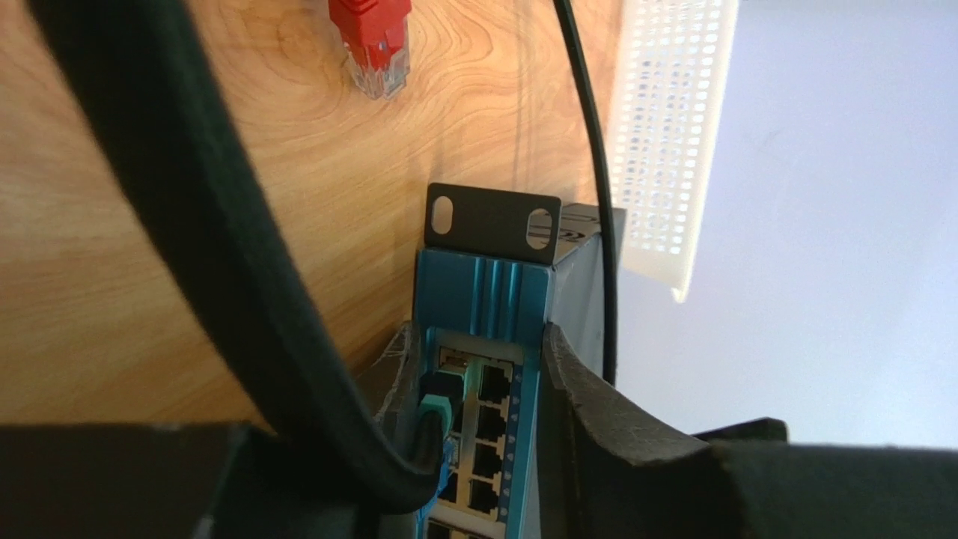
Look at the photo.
Sideways, where's the red plug at pixel (377, 32) compared to the fingertips?
Answer: Something like 0.8 inches to the left.
Estimate the camera's range to the port at pixel (494, 388).
Answer: The camera is 5.9 inches from the port at pixel (494, 388).
how far is the red plug at pixel (377, 32) in front of gripper along the direction its pointing
Answer: 0.5 inches in the pointing direction.
